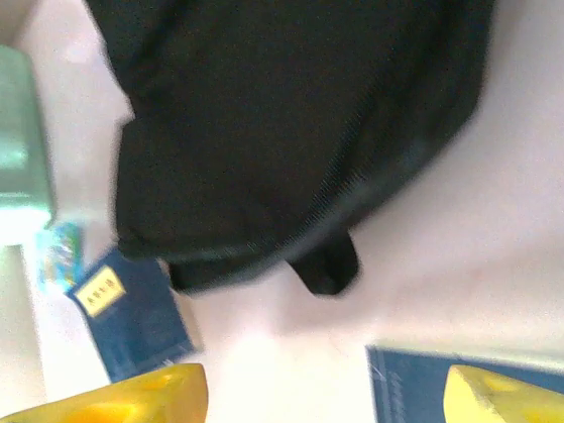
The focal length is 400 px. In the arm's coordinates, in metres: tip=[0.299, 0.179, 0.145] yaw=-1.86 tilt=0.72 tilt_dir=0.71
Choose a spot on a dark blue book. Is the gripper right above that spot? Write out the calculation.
Dark blue book: pixel (409, 381)
Spot straight below the gripper: (483, 288)
Gap right in the picture: about -0.036 m
Gap up in the picture: about -0.057 m
Picture right, in the arm's axes = (cos(yaw), sin(yaw)) = (cos(-1.86), sin(-1.86)) = (-0.285, -0.958)
Picture up, in the arm's axes = (-sin(yaw), cos(yaw)) = (0.958, -0.285)
Move = gap right * picture right + gap up * picture up = -0.036 * (-0.285, -0.958) + (-0.057) * (0.958, -0.285) = (-0.044, 0.051) m
Target = tip + move = (0.299, 0.179) + (-0.044, 0.051) = (0.255, 0.230) m
Distance to move = sqrt((-0.044)^2 + 0.051^2) = 0.067 m
Lined up (within 0.02 m)? 0.067 >= 0.02, so no
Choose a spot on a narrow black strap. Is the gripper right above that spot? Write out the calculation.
Narrow black strap: pixel (328, 268)
Spot straight below the gripper: (483, 288)
Gap right in the picture: about -0.093 m
Gap up in the picture: about 0.001 m
Picture right, in the arm's axes = (cos(yaw), sin(yaw)) = (cos(-1.86), sin(-1.86)) = (-0.285, -0.958)
Picture up, in the arm's axes = (-sin(yaw), cos(yaw)) = (0.958, -0.285)
Move = gap right * picture right + gap up * picture up = -0.093 * (-0.285, -0.958) + 0.001 * (0.958, -0.285) = (0.027, 0.089) m
Target = tip + move = (0.299, 0.179) + (0.027, 0.089) = (0.326, 0.268) m
Distance to move = sqrt(0.027^2 + 0.089^2) = 0.093 m
Lined up (within 0.02 m)? 0.093 >= 0.02, so no
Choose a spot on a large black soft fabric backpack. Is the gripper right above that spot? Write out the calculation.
Large black soft fabric backpack: pixel (288, 113)
Spot straight below the gripper: (483, 288)
Gap right in the picture: about -0.095 m
Gap up in the picture: about 0.092 m
Picture right, in the arm's axes = (cos(yaw), sin(yaw)) = (cos(-1.86), sin(-1.86)) = (-0.285, -0.958)
Picture up, in the arm's axes = (-sin(yaw), cos(yaw)) = (0.958, -0.285)
Move = gap right * picture right + gap up * picture up = -0.095 * (-0.285, -0.958) + 0.092 * (0.958, -0.285) = (0.115, 0.065) m
Target = tip + move = (0.299, 0.179) + (0.115, 0.065) = (0.414, 0.244) m
Distance to move = sqrt(0.115^2 + 0.065^2) = 0.132 m
Lined up (within 0.02 m)? 0.132 >= 0.02, so no
